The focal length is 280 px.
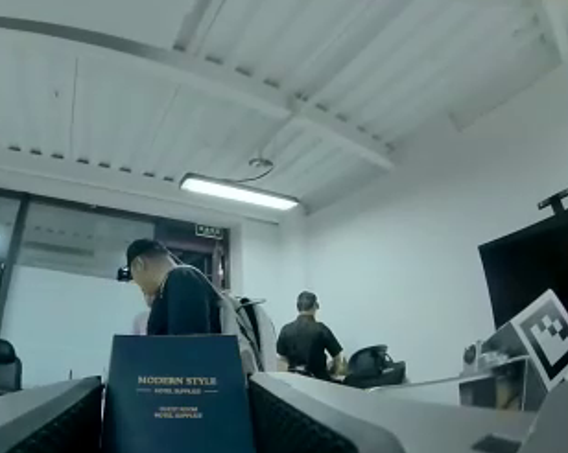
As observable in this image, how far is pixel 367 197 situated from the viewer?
365.4 cm

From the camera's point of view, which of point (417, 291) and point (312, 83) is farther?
point (417, 291)

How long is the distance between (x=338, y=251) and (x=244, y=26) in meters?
2.887

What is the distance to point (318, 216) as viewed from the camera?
4.229 metres

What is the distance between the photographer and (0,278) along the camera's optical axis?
176.3 centimetres

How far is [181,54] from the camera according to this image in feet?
5.266

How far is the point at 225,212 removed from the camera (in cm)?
368.6

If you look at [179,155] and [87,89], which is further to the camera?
[179,155]

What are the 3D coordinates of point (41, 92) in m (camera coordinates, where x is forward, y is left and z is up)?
(1.512, 1.784, 1.120)

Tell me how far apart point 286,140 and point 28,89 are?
2411 mm

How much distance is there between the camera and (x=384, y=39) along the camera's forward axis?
1914 millimetres

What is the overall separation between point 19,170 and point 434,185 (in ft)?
14.151

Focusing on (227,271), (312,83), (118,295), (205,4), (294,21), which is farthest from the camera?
(227,271)

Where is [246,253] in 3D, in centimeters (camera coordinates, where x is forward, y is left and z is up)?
(373.1, 48.8, -35.6)

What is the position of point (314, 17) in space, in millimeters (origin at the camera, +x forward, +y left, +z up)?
(1650, -281, 1324)

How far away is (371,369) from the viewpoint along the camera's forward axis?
163.6 centimetres

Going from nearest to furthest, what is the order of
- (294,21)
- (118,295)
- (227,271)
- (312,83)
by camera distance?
1. (294,21)
2. (312,83)
3. (118,295)
4. (227,271)

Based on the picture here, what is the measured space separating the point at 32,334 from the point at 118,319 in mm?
948

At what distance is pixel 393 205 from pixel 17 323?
427.1 centimetres

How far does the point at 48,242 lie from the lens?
227.8 centimetres

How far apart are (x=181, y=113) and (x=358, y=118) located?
1.686 metres

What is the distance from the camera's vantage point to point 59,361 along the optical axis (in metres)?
1.975

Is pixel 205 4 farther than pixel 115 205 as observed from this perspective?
No
